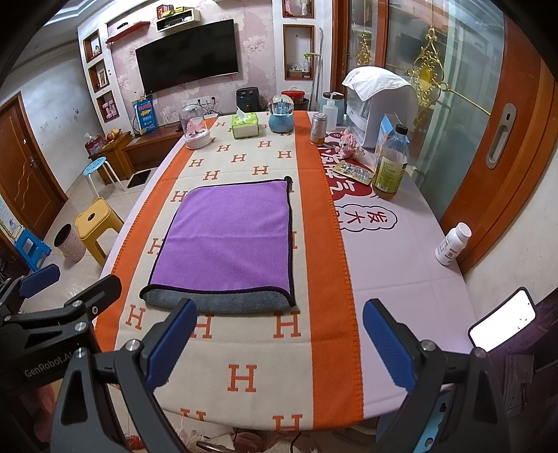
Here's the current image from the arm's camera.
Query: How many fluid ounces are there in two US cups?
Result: There are 16 US fluid ounces in two US cups.
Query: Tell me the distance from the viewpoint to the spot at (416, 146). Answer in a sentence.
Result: The spot at (416, 146) has a depth from the camera of 0.64 m.
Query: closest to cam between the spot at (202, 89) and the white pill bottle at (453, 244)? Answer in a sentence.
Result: The spot at (202, 89) and the white pill bottle at (453, 244) differ in depth, and the closer of them is the white pill bottle at (453, 244).
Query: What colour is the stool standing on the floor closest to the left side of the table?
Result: Yellow
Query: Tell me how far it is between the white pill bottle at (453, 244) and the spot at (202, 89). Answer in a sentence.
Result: A straight line from the white pill bottle at (453, 244) to the spot at (202, 89) would be 2.45 m long.
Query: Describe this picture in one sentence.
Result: Two black robotic gripper arms reach over a table with a piece of purple fabric laid flat on it, with bottles and other items around it and a wall-mounted TV in the room beyond.
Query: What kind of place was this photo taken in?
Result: A room in a home
